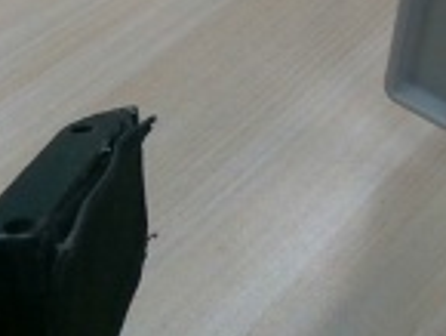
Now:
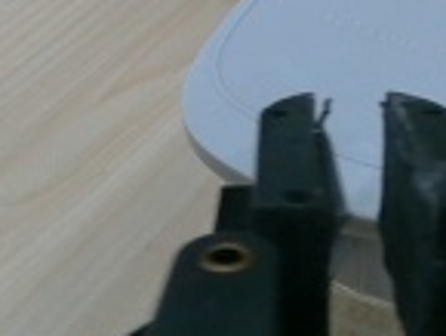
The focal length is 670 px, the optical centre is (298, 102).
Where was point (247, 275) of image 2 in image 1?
on the gripper
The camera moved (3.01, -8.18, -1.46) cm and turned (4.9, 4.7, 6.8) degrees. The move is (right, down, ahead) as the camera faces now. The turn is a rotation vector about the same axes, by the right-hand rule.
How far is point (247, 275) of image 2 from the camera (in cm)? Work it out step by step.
Match in image 1: it moves with the camera, so can't triangulate
Estimated depth ≈ 6.8 cm
